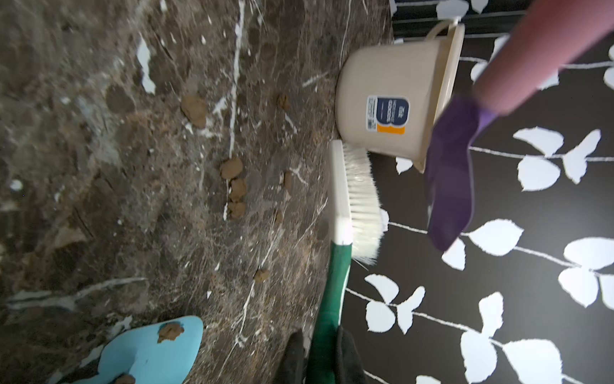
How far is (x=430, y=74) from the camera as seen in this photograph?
34.0cm

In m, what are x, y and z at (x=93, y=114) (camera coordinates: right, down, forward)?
(-0.129, -0.043, 0.152)

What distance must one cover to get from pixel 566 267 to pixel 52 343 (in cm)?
79.2

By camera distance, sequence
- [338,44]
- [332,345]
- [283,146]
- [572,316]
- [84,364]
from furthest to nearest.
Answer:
1. [572,316]
2. [338,44]
3. [283,146]
4. [84,364]
5. [332,345]

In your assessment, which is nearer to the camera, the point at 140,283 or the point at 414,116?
the point at 140,283

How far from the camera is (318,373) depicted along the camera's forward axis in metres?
0.075

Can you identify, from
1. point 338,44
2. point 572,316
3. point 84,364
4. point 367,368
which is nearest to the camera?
point 84,364

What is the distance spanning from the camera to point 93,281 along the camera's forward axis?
0.546ft

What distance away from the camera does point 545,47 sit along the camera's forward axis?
0.065 meters

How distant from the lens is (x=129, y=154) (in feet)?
0.567

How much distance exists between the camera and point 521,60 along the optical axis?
2.76 inches

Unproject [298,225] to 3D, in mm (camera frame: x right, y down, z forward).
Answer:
(-13, 54, 414)

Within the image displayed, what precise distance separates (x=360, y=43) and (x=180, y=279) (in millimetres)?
498

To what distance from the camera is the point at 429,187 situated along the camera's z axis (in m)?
0.121

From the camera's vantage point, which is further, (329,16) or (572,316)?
(572,316)

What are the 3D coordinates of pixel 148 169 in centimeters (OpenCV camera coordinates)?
(-11.8, -1.5, 18.5)

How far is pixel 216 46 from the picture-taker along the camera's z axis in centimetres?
21.5

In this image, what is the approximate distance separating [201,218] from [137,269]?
0.062 metres

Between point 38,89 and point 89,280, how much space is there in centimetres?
11.0

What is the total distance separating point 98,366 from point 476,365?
0.685 metres

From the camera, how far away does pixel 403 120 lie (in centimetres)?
37.2

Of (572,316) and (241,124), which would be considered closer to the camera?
(241,124)

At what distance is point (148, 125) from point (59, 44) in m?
0.055
